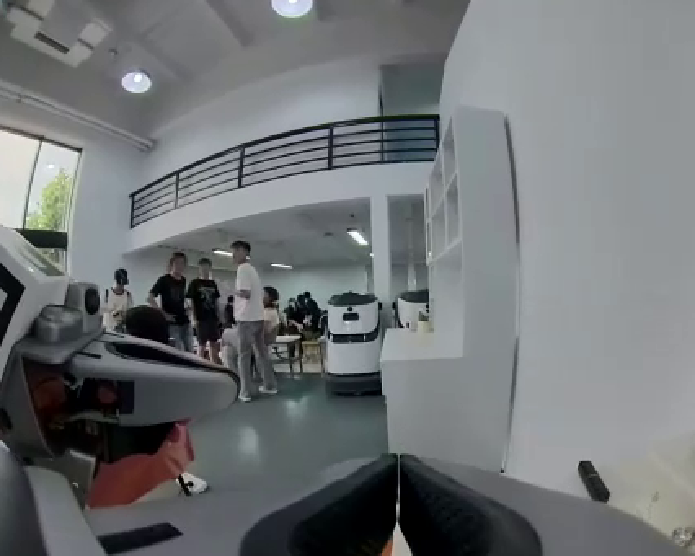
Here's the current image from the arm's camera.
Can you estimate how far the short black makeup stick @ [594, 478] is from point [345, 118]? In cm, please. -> 421.6cm
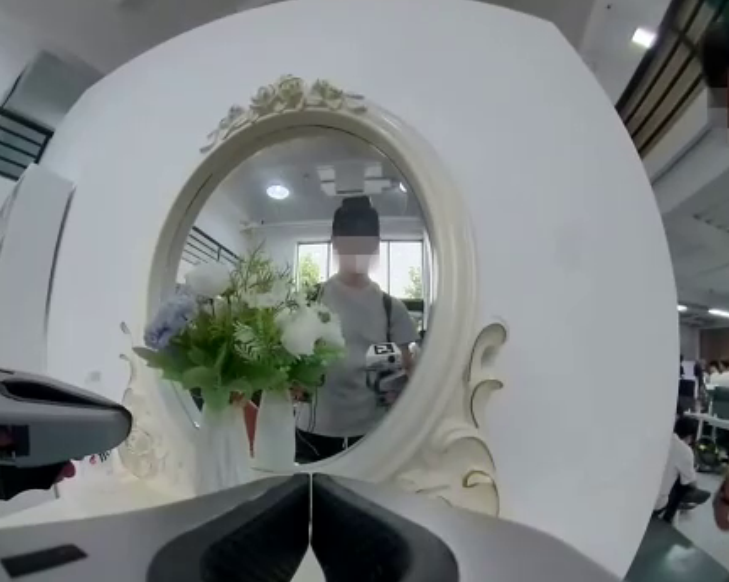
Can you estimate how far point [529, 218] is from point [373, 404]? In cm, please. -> 34.9cm
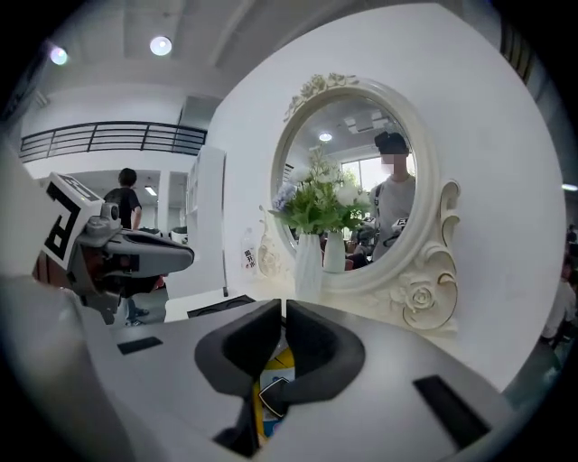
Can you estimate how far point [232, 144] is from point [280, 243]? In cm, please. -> 118.3cm
